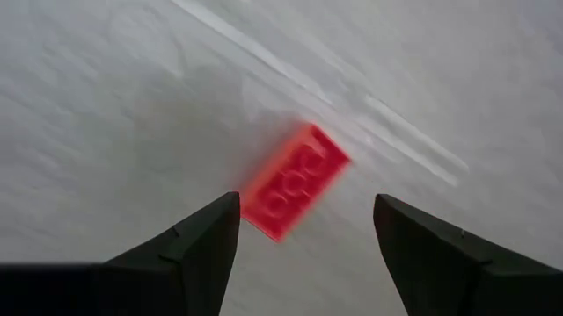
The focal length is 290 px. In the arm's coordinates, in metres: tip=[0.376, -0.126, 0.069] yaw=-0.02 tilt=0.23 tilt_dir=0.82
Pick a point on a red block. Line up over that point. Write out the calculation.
Red block: pixel (280, 194)
Where the gripper would land: (288, 176)
Gap right in the picture ≈ -0.005 m
Gap up in the picture ≈ -0.010 m
Picture right, in the arm's axes = (cos(yaw), sin(yaw)) = (cos(-0.02), sin(-0.02)) = (1.000, -0.020)
Picture up, in the arm's axes = (-sin(yaw), cos(yaw)) = (0.020, 1.000)
Move = gap right × picture right + gap up × picture up = -0.005 × (1.000, -0.020) + (-0.010) × (0.020, 1.000) = (-0.005, -0.010) m
Goal = tip + move = (0.376, -0.126) + (-0.005, -0.010) = (0.371, -0.136) m
Distance to move = √((-0.005)² + (-0.010)²) = 0.011 m
Already lined up (within 0.02 m)? 0.011 < 0.02, so yes
